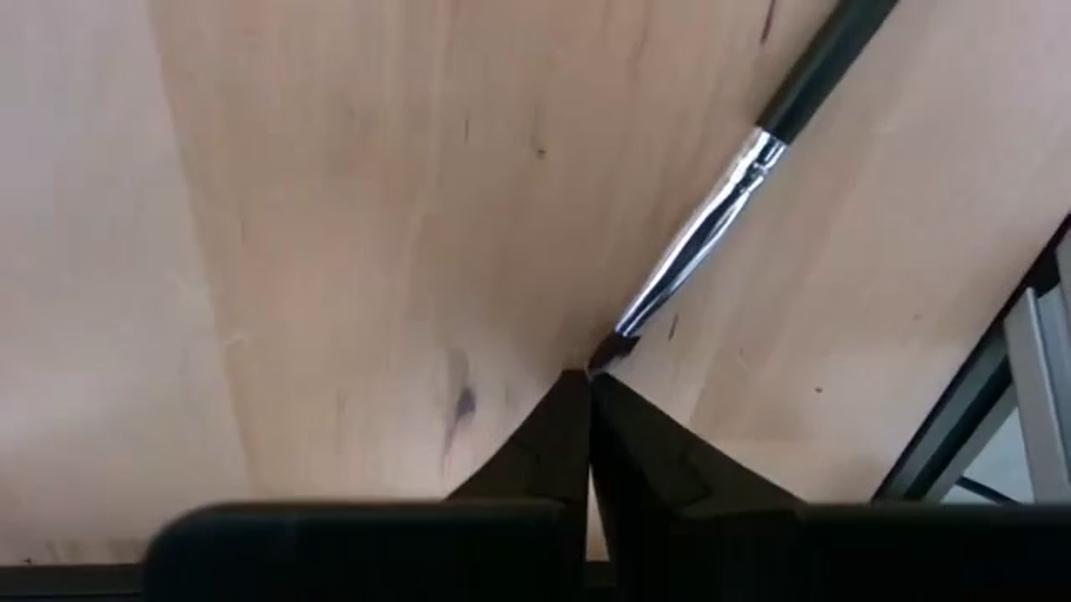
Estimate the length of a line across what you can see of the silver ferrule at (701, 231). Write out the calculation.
True span ~ 3.8 cm
Edges: (626, 335), (773, 135)
Apparent span = sqrt((773 - 626)**2 + (335 - 135)**2) = 248 px
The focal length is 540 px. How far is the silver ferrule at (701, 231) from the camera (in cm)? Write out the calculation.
Depth = focal length * true span / apparent span = 540 * 3.8 / 248 = 8.3 cm
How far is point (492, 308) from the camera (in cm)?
8.8
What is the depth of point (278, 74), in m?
0.068
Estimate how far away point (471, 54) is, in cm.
7.0
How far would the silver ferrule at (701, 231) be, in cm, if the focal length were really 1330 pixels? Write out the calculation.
Depth = focal length * true span / apparent span = 1330 * 3.8 / 248 = 20.4 cm
